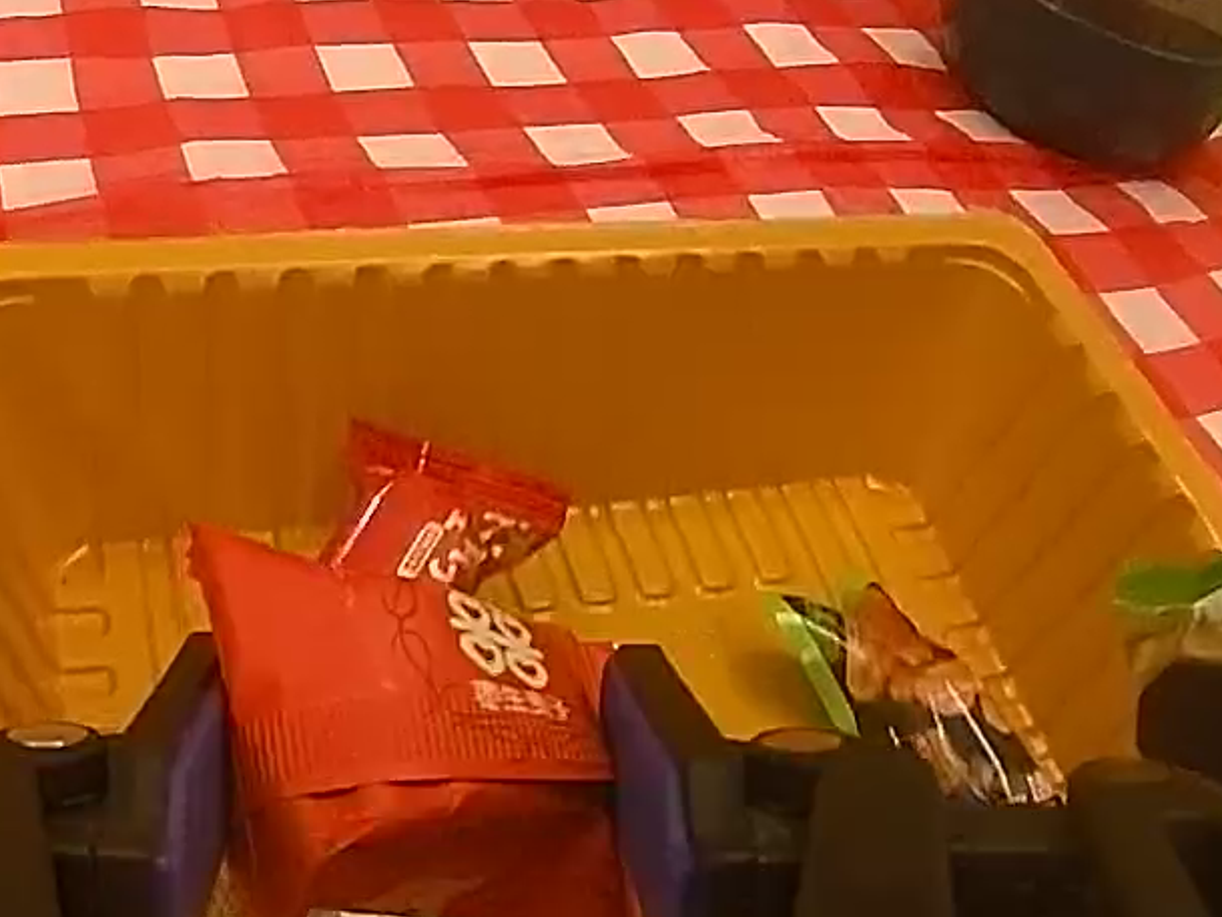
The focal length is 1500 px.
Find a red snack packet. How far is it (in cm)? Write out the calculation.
Location: (452, 522)
Endpoints: (357, 496), (535, 549)
Size in the image = √((535 − 357)² + (549 − 496)²) = 186 px
Actual size ≈ 3.8 cm
Distance = focal length × actual size / size in the image = 1500 × 3.8 / 186 = 30.6 cm
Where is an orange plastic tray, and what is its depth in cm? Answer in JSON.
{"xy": [887, 404], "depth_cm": 36.4}
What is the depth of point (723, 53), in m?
0.53
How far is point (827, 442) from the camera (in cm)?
36.5
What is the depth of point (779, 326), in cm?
34.5
